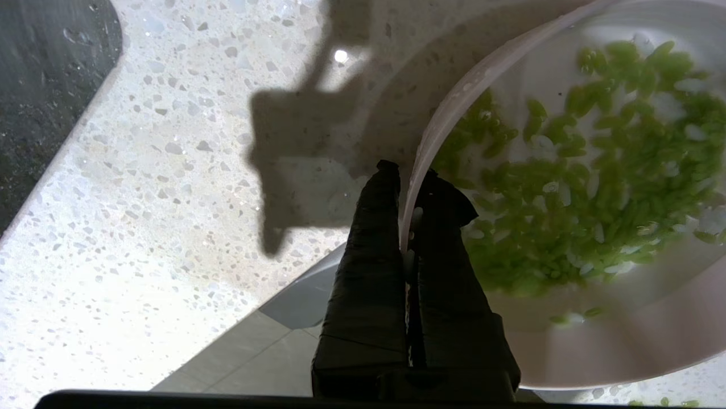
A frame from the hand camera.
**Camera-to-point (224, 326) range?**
17.8 cm.

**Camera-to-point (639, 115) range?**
13.4 cm.

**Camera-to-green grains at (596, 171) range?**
14.5 cm.

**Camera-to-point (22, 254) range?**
15.8 cm.

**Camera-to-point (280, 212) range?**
14.7 cm.

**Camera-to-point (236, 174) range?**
13.8 cm.

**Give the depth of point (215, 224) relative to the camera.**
Somewhere near 14.8 cm.

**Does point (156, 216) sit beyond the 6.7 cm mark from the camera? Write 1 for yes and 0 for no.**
1

